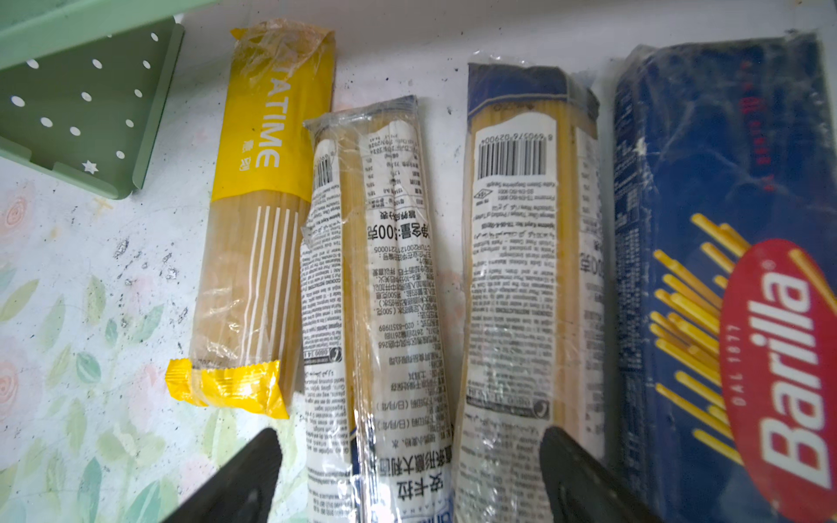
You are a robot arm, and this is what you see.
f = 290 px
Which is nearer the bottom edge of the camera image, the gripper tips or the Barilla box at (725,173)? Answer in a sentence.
The gripper tips are closer to the bottom edge than the Barilla box at (725,173).
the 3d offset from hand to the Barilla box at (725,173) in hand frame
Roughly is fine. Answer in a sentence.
The fingertips will meet the Barilla box after a gripper-frame move of 123 millimetres right, 70 millimetres up and 55 millimetres forward.
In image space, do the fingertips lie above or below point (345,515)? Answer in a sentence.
In the picture, the fingertips are above point (345,515).
